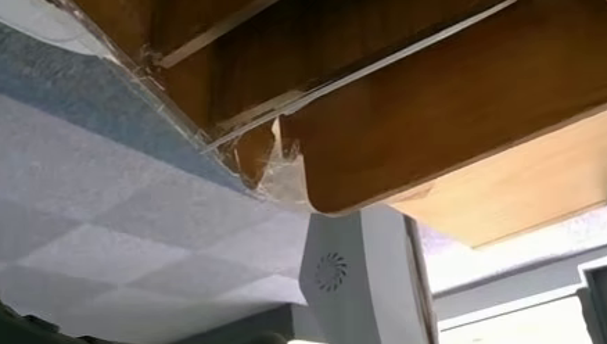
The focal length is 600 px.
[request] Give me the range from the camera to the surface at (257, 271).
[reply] 283.1 cm
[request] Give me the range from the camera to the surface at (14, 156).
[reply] 177.0 cm
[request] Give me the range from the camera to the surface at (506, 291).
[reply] 347.0 cm
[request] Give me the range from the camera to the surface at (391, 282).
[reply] 138.4 cm
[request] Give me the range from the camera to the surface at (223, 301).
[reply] 317.7 cm
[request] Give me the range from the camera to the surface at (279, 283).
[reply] 300.5 cm
